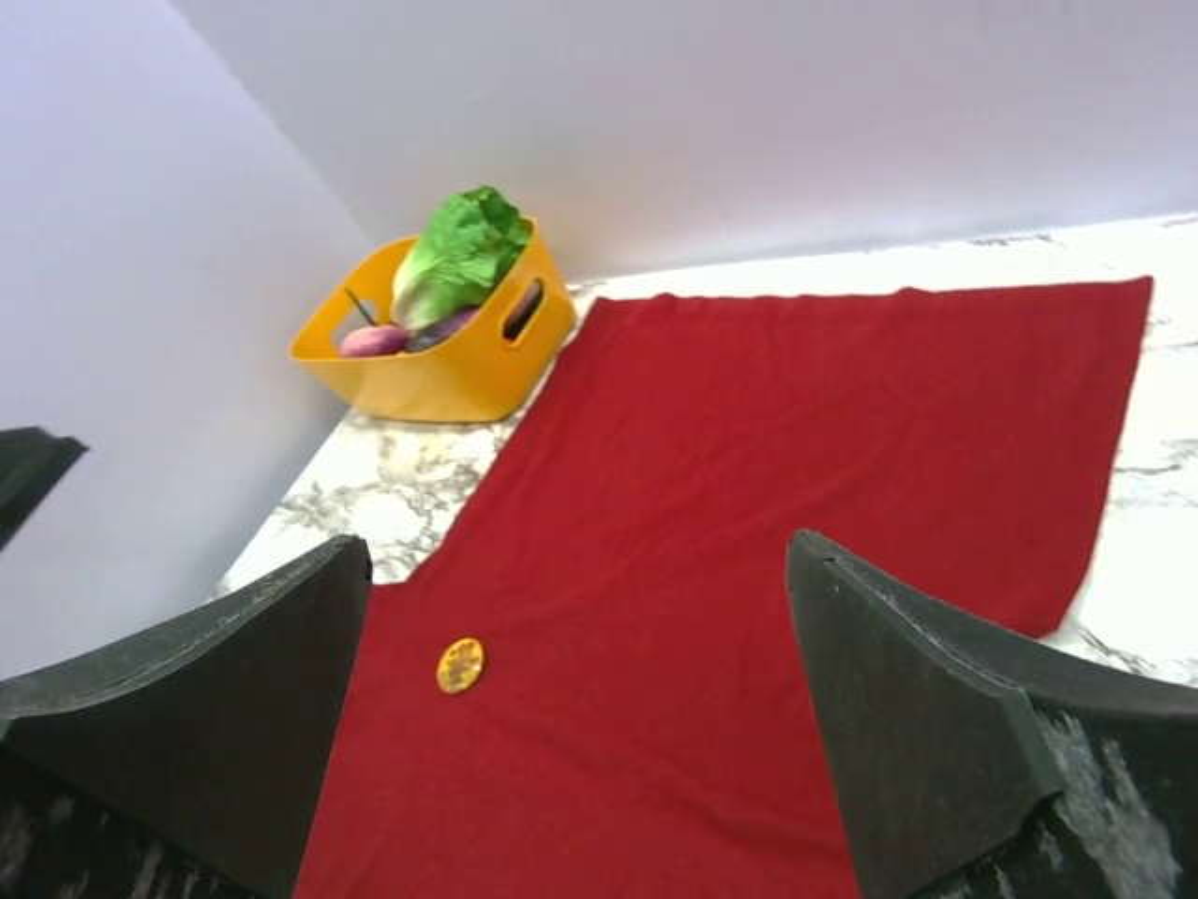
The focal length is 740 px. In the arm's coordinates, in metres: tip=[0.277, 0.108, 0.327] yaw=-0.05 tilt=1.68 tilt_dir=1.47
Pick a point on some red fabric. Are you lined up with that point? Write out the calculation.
Red fabric: at (629, 753)
Going straight down, the gripper lands: below the image
Offset right in the image ≈ -0.126 m
Offset up in the image ≈ 0.111 m
Image right, in the arm's axes = (cos(yaw), sin(yaw)) = (cos(-0.05), sin(-0.05)) = (0.999, -0.050)
Image up, in the arm's axes = (-sin(yaw), cos(yaw)) = (0.050, 0.999)
Move = offset right × image right + offset up × image up = -0.126 × (0.999, -0.050) + 0.111 × (0.050, 0.999) = (-0.120, 0.117) m
Target = tip + move = (0.277, 0.108) + (-0.120, 0.117) = (0.157, 0.225) m
Length of the move = √((-0.120)² + 0.117²) = 0.168 m
Lined up (within 0.02 m)? 0.168 ≥ 0.02, so no
